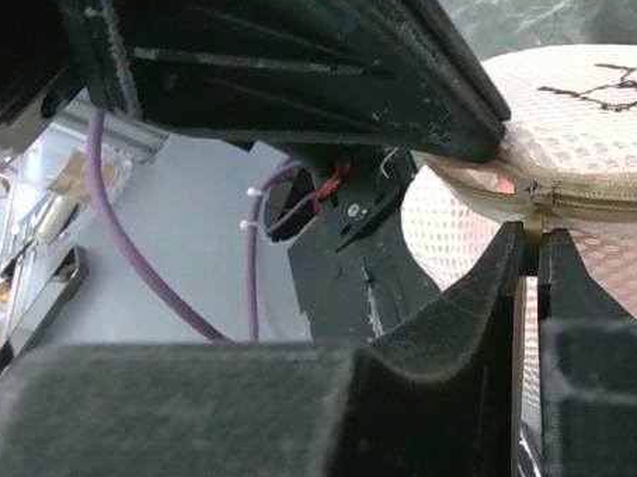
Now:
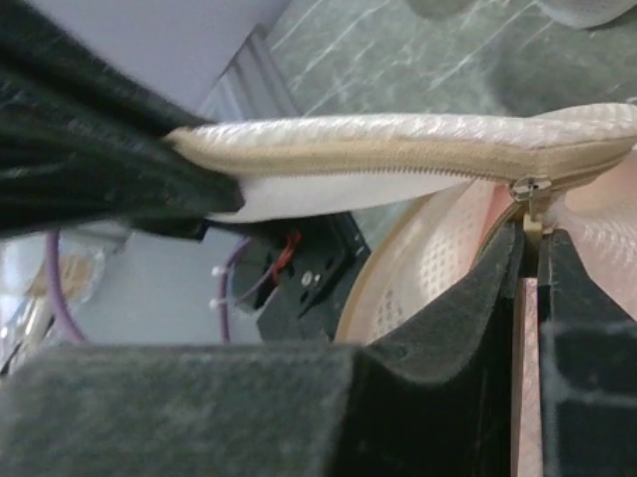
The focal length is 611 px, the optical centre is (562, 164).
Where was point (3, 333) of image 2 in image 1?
[14, 230]
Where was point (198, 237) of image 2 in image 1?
[245, 147]
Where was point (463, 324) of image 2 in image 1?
on the gripper
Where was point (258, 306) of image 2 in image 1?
[292, 234]
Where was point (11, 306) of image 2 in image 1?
[27, 204]
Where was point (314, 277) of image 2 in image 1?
[362, 209]
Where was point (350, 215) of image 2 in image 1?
[408, 151]
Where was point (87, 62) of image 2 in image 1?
moved
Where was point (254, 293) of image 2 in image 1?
[290, 220]
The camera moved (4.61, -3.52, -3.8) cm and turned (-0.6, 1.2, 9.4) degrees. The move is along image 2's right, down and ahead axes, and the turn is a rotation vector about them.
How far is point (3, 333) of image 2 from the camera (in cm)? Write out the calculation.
Match in image 1: (14, 230)
Lens distortion: too large to triangulate
Estimated depth ≈ 86.3 cm
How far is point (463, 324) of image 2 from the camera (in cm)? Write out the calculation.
Match in image 1: it moves with the camera, so can't triangulate
Estimated depth ≈ 8.6 cm
